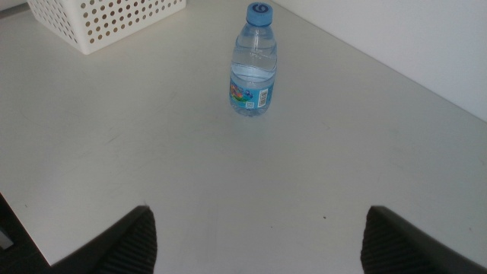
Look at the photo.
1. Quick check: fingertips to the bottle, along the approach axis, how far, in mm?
353 millimetres or so.
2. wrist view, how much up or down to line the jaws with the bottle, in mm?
Moving 3 millimetres up aligns it.
